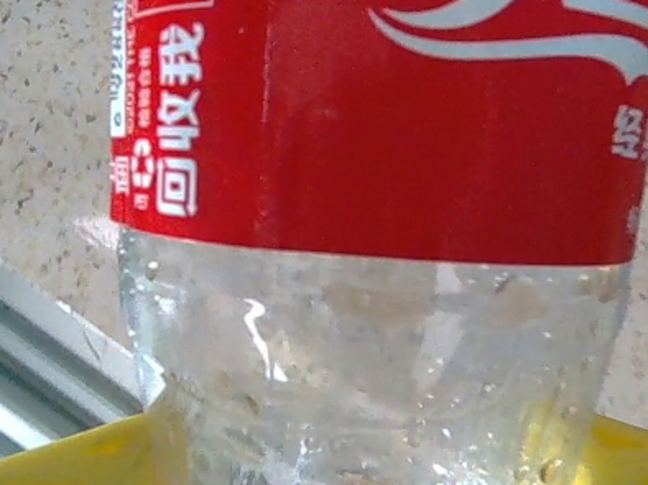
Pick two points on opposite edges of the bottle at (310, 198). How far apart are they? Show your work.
True span ≈ 5.5 cm
Endpoints: (112, 198), (640, 198)
Span in pixels = 640 - 112 = 528 px
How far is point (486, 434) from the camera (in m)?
0.066
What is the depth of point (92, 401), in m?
0.226
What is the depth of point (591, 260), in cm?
6.4
